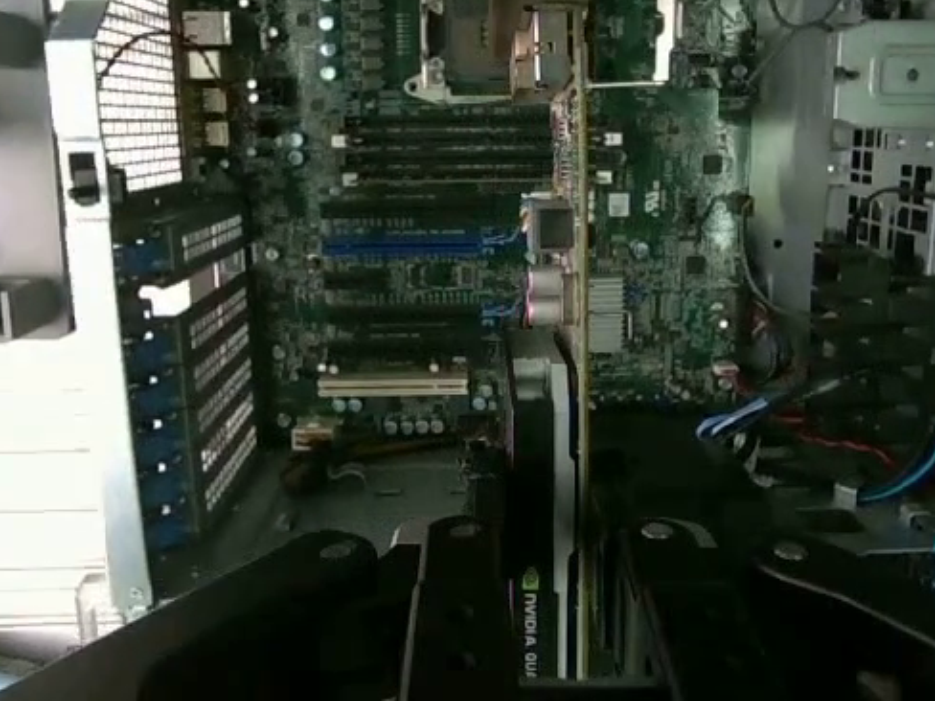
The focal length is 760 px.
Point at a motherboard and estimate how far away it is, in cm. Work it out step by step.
Location: (353, 106)
Endpoints: (201, 163), (744, 124)
Size in pixels = √((744 - 201)² + (163 - 124)²) = 544 px
Actual size ≈ 30.1 cm
Distance from the camera = focal length · actual size / size in pixels = 760 · 30.1 / 544 = 42.1 cm
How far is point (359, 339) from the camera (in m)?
0.442
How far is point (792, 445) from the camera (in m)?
0.401
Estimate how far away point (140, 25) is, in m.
0.342
